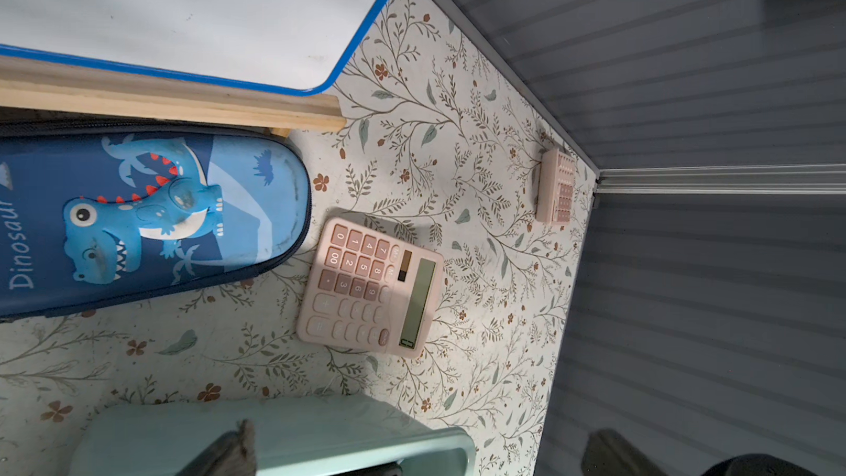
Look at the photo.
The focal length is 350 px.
the calculator at x=371, y=298 left-right relation to gripper ... left
fingertip-to-blue dinosaur pencil case at x=67, y=217 distance ... 24.1 centimetres
forward distance from fingertips along the gripper's pointing direction to the calculator at x=371, y=298 ... 24.9 centimetres
